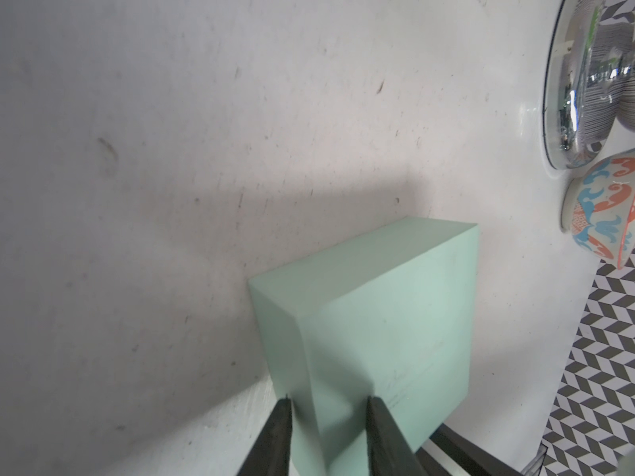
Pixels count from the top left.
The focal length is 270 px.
Relative to the spot at x=324, y=338, how far back does the spot at x=495, y=376 sit, in centimetres? Number only. 21.7
The spot at x=106, y=141 or the spot at x=405, y=84, which one's closer? spot at x=106, y=141
How far is it from the spot at x=495, y=376 over to the spot at x=405, y=84, in centimetres? Number only. 30.4
what is distance of the spot at x=202, y=69 to the camera
Measure in centimetres. Number only. 7.5
Find the distance between the spot at x=352, y=308 and the camera. Measure in centimetres. Number only. 8.3
Along the viewing direction, how far away is the spot at x=605, y=405, in centimetres? Number only. 52.2
Please estimate how far the spot at x=106, y=141 lies from the spot at x=352, y=308. Measure in centimetres. Number only. 7.9
